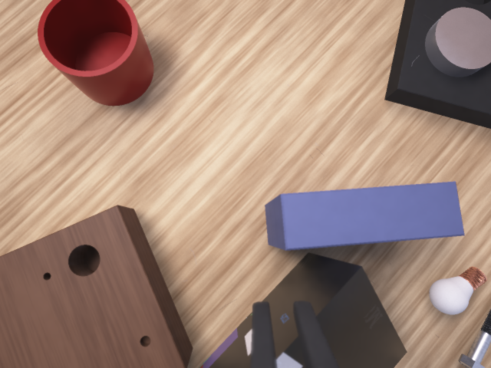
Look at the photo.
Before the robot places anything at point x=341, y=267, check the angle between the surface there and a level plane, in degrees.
90 degrees.

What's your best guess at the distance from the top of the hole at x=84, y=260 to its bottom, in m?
0.022 m.

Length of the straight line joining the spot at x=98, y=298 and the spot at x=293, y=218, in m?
0.113 m.

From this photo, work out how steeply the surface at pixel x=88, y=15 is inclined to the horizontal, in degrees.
89 degrees.

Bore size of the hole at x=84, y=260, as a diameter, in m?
0.017 m.

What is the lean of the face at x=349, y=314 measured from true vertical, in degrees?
45 degrees.

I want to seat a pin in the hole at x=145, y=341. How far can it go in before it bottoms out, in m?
0.005 m.

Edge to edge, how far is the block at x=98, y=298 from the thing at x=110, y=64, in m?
0.072 m.

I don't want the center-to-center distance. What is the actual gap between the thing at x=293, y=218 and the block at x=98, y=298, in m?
0.071 m.

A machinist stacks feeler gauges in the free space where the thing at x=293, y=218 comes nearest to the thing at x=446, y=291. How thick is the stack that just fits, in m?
0.037 m.

